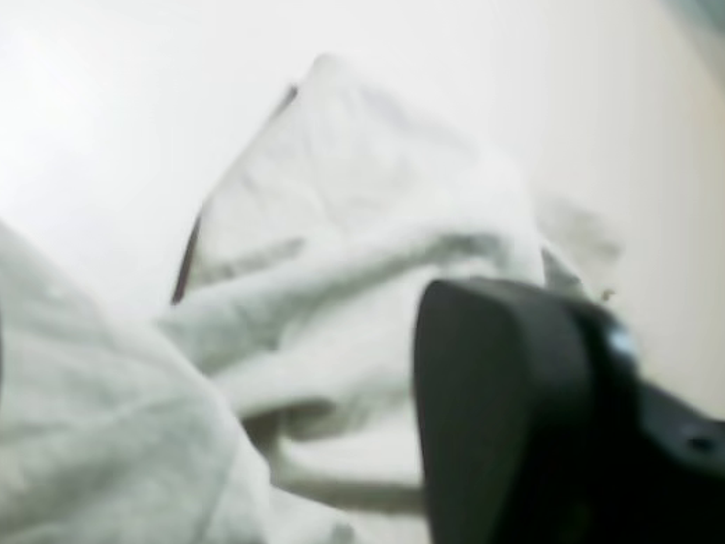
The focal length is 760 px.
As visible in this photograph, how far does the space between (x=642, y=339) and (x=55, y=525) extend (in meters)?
0.41

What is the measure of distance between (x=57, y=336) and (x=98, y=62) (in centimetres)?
10.9

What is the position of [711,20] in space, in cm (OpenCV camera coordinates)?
(29.3, -21.3, 75.5)

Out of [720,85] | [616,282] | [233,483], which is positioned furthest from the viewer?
[720,85]

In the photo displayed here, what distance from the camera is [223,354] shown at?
28.5 centimetres

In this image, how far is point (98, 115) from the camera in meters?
0.28

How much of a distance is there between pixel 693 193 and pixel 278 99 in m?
0.41

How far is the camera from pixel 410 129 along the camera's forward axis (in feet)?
1.31

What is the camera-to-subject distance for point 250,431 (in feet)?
0.94

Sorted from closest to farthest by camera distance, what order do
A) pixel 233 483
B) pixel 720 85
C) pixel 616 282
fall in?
pixel 233 483 < pixel 616 282 < pixel 720 85

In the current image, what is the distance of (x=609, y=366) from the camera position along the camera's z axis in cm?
7.8

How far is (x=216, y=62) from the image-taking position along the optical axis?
0.32 m

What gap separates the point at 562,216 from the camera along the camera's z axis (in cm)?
48.8

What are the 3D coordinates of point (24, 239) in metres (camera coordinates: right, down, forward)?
(-0.113, -0.012, 0.241)

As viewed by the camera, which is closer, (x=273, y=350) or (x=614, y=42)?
(x=273, y=350)

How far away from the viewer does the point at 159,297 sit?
273 millimetres

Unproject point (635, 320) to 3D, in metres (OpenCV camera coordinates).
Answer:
(0.169, 0.033, 0.522)

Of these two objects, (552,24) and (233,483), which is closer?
(233,483)

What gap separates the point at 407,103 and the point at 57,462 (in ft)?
0.85

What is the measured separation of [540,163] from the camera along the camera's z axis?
486 mm

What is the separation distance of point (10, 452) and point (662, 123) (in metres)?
0.55

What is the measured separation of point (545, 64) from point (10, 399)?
40.8 cm

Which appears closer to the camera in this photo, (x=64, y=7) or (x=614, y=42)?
(x=64, y=7)
